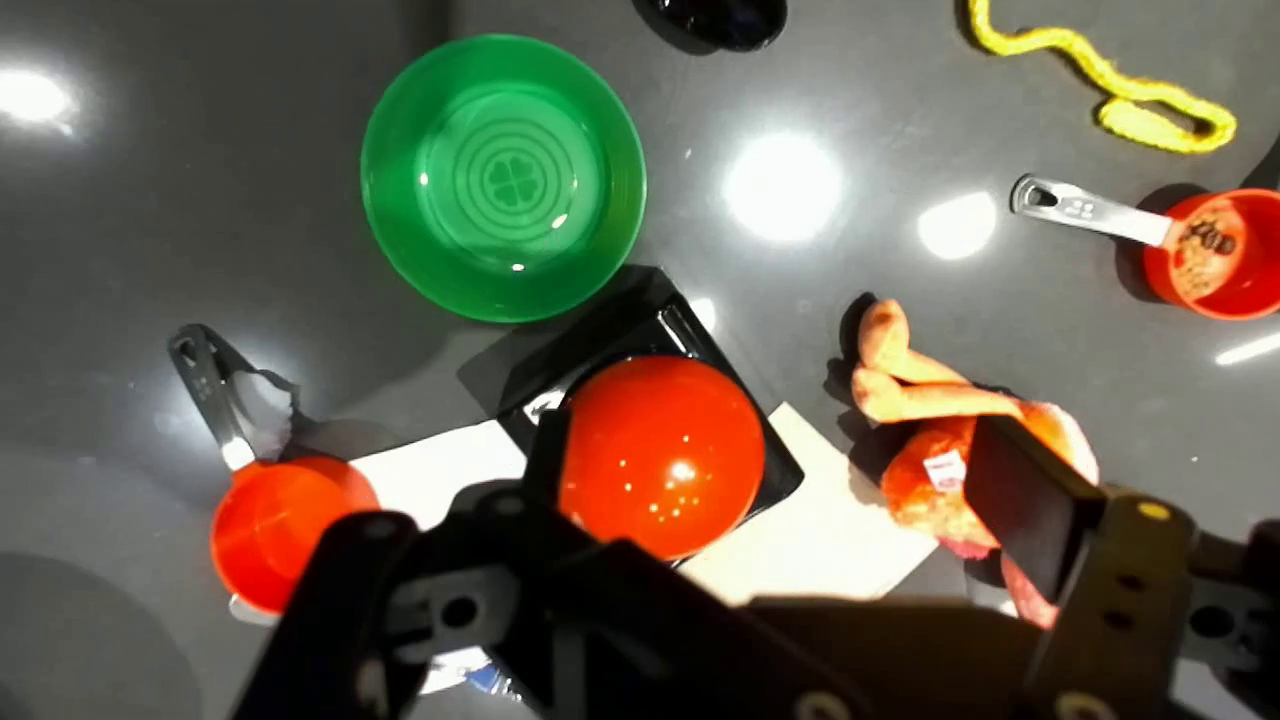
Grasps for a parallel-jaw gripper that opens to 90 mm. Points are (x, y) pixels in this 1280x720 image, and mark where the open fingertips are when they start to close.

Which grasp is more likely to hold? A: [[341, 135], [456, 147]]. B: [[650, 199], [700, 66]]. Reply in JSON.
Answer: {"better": "A", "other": "finger_hits_object"}

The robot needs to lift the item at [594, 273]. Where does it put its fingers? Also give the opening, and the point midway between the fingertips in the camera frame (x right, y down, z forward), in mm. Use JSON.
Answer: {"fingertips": [[454, 24], [491, 124]], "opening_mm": 44, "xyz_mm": [-75, -128, 328]}

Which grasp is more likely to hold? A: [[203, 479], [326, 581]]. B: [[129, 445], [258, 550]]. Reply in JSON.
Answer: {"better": "A", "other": "finger_hits_object"}

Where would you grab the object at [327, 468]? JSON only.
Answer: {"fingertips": [[220, 460], [390, 510]]}

